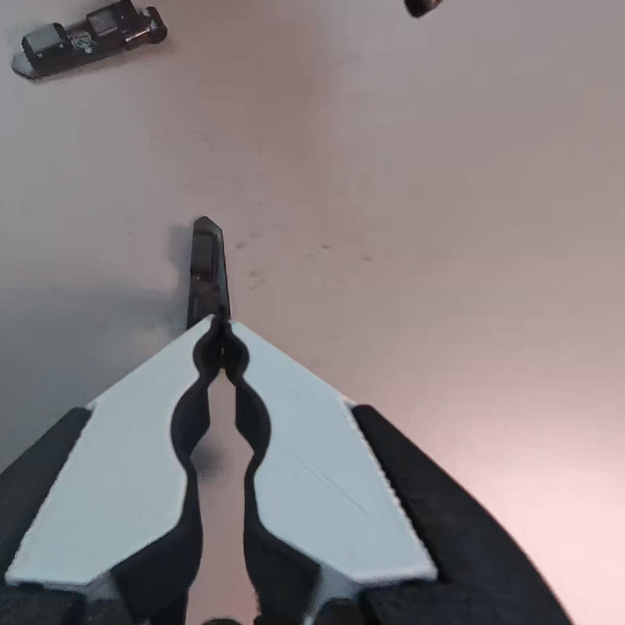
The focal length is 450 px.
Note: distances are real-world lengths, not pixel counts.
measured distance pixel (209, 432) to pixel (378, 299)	80 mm
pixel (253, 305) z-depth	165 mm
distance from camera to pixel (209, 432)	153 mm
